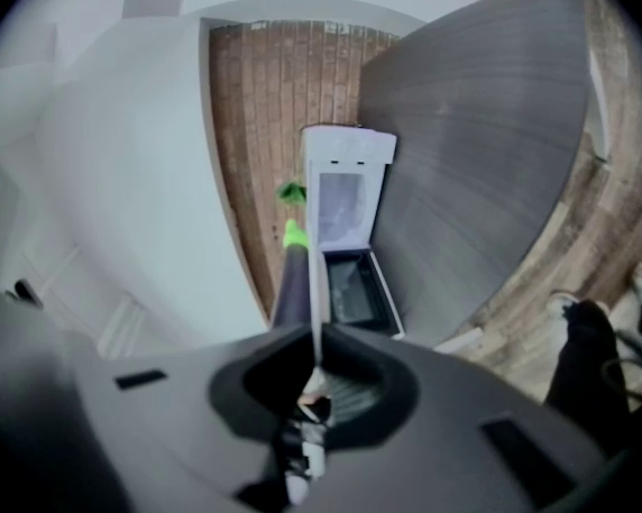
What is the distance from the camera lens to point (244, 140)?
643mm

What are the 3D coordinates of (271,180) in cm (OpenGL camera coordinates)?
(-25.5, 38.8, -79.1)

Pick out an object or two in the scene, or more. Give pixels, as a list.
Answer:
- plate (315,295)
- eggplant (289,289)

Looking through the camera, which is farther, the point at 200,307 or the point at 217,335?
the point at 217,335

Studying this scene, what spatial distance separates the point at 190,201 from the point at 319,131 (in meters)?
0.712

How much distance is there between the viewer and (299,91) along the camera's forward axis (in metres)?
0.530

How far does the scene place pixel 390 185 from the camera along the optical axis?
47.3cm

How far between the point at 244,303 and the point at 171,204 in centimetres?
88.5

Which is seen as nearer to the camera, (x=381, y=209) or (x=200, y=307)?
(x=381, y=209)

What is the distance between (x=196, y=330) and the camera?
157.6cm

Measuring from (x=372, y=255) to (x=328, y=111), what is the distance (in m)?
0.656

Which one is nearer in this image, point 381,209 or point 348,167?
point 348,167

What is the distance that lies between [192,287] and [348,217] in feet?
4.003

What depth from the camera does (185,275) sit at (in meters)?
0.997

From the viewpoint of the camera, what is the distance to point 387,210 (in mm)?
504

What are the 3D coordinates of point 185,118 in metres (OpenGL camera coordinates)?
(-0.537, 0.537, -0.432)

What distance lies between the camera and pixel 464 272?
25.5cm

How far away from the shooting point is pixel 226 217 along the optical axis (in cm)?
77.7
